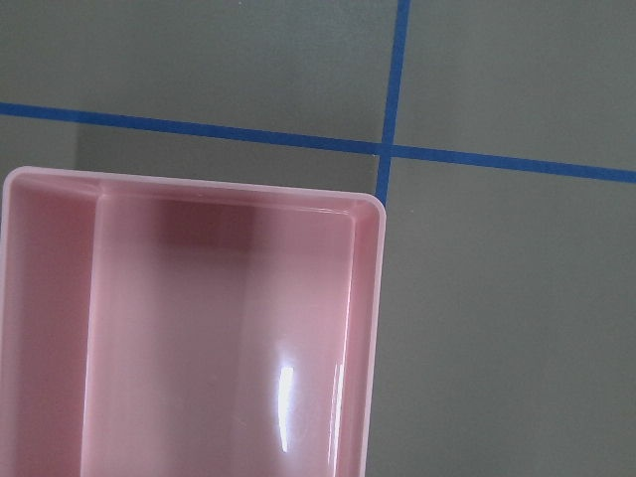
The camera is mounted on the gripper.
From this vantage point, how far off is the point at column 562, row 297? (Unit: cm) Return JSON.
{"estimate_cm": 39.9}
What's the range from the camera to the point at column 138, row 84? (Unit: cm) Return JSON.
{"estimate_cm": 39.5}
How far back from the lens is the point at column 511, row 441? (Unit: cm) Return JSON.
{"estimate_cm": 40.4}
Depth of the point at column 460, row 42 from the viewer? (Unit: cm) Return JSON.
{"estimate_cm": 39.2}
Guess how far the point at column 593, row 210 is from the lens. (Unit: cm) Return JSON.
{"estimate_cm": 39.6}
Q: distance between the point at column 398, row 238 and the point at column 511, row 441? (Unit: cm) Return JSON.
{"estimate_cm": 20.5}
